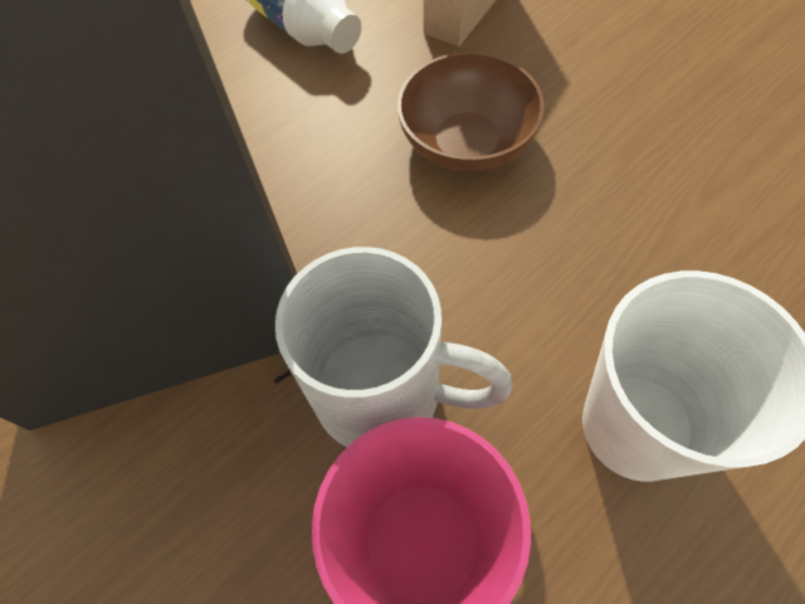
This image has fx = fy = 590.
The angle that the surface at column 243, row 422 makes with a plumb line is 90 degrees.
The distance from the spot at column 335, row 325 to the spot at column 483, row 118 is 207 millimeters.
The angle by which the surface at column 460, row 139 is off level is 0 degrees.
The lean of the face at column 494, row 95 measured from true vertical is 49 degrees.
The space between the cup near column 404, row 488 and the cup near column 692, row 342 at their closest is 50 millimeters.
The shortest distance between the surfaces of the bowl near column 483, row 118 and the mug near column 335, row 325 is 116 millimeters.
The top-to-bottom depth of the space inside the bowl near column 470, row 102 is 32 millimeters.
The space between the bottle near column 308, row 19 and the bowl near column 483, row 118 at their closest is 71 millimeters.
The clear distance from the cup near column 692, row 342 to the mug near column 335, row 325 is 38 millimeters.
